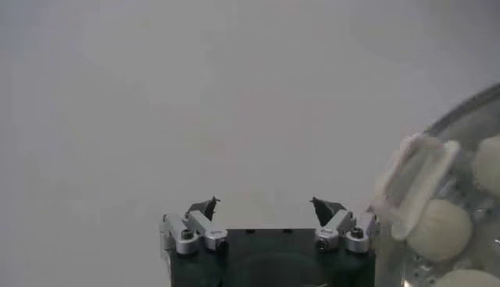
In the real world, how long is the baozi?
Answer: Measured end to end, the baozi is approximately 0.075 m.
Estimate depth: the baozi.
Answer: The estimated depth of the baozi from the camera is 0.294 m.
